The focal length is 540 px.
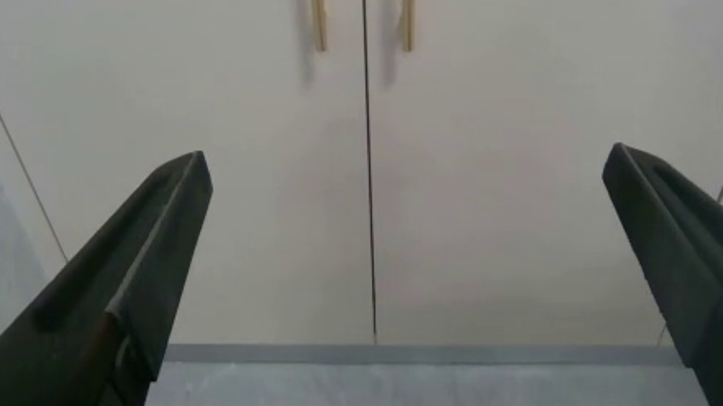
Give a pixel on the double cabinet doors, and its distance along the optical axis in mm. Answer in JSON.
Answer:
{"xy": [372, 84], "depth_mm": 530}

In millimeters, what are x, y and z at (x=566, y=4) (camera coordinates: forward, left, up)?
(476, -186, 181)

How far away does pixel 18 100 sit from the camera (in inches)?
21.88

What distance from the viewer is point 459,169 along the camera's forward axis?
0.586m

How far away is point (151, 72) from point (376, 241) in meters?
0.311

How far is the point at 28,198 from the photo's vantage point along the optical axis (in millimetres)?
629

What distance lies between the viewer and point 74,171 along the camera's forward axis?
0.604 metres

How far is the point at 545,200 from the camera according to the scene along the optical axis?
1.991 ft

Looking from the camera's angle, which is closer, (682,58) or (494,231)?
(682,58)

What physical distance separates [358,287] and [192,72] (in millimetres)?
334

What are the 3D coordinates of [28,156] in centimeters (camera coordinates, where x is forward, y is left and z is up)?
(59.6, 36.9, 5.2)

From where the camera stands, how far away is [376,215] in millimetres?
628

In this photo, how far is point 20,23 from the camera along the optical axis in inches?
19.97

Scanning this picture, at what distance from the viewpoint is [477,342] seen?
0.752m

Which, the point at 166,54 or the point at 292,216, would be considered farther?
the point at 292,216

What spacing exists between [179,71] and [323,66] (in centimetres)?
14.4

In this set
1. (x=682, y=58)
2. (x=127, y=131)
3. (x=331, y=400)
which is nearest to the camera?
(x=682, y=58)

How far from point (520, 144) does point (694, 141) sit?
0.603 feet
